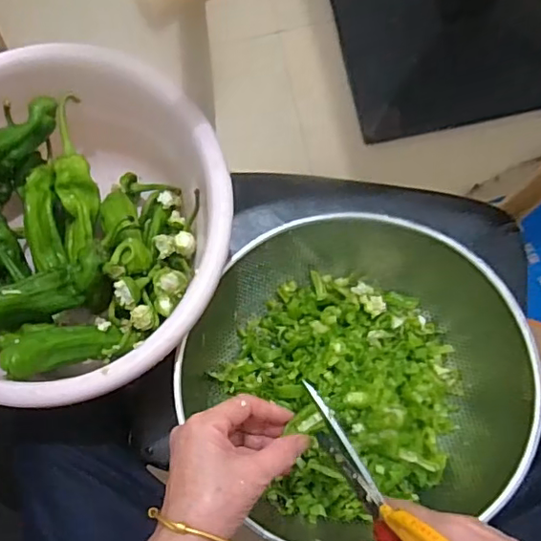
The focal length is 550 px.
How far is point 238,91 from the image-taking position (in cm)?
119.7

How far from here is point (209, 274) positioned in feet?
1.57

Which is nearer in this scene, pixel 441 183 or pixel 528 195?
pixel 528 195

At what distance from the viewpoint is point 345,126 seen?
1159 millimetres

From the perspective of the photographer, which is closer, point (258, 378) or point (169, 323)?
point (169, 323)

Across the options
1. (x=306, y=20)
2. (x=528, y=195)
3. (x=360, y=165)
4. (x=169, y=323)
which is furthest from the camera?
(x=306, y=20)

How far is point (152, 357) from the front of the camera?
1.482ft

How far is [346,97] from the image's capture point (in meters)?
1.19

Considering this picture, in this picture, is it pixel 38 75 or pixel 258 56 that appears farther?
pixel 258 56

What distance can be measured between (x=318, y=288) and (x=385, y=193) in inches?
6.17

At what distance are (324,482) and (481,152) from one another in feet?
2.70

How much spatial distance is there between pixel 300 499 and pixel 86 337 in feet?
0.84

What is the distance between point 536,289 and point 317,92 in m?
0.55

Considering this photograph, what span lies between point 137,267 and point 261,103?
730 millimetres

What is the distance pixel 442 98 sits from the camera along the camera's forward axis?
1190 mm

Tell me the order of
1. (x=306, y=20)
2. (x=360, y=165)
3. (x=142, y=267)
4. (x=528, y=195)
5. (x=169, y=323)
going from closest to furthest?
1. (x=169, y=323)
2. (x=142, y=267)
3. (x=528, y=195)
4. (x=360, y=165)
5. (x=306, y=20)

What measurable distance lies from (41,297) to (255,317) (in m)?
0.22

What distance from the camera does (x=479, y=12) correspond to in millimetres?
1128

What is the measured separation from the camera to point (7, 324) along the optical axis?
491mm

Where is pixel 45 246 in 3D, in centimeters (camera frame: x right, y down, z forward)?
(-22.4, -2.5, 52.9)

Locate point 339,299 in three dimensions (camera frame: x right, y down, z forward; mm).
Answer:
(66, 34, 583)

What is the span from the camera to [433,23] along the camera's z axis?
114.6 centimetres

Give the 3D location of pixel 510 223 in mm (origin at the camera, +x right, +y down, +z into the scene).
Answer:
(246, -41, 660)
